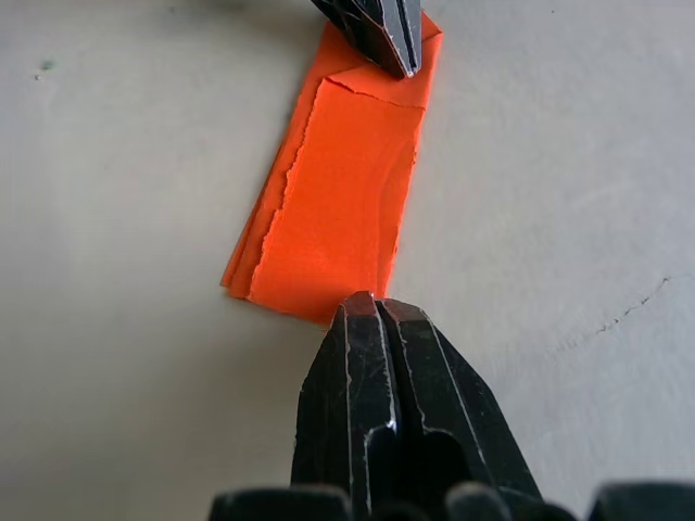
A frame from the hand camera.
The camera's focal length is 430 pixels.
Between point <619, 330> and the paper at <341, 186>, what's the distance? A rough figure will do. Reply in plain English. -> The Euclidean distance from point <619, 330> to the paper at <341, 186> measures 83 mm.
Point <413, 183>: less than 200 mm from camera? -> yes
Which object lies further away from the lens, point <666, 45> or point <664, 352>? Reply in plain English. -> Of point <666, 45> and point <664, 352>, the camera is farther from point <666, 45>.
